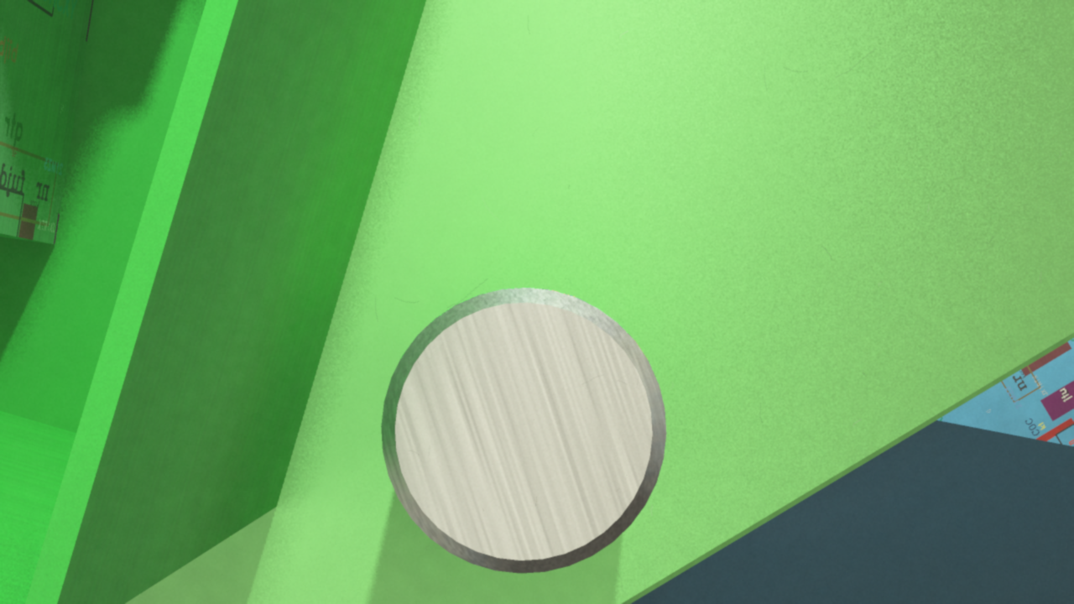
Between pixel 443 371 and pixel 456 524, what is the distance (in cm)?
3.9

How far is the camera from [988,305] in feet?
1.517

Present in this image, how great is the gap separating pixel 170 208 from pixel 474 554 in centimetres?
14.4

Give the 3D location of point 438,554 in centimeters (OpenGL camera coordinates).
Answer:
(-3.3, -8.5, -45.9)

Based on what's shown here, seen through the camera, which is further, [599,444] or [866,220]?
[866,220]

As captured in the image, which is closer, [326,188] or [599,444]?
[599,444]

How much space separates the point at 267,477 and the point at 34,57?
147 millimetres

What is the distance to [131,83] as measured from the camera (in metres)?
0.461

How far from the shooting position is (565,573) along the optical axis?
1.507 ft

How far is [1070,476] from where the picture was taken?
90.7cm

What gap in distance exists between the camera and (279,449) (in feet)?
1.417

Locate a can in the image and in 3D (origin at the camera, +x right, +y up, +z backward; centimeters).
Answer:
(523, 430), at (-0.3, -3.3, -35.1)

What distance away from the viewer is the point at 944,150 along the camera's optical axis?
46.4 cm

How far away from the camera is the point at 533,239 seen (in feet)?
1.518

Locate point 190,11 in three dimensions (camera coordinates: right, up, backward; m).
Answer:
(-0.117, 0.098, -0.462)

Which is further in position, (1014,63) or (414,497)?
(1014,63)

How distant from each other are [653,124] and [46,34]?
19.7cm

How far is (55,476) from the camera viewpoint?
0.374 meters
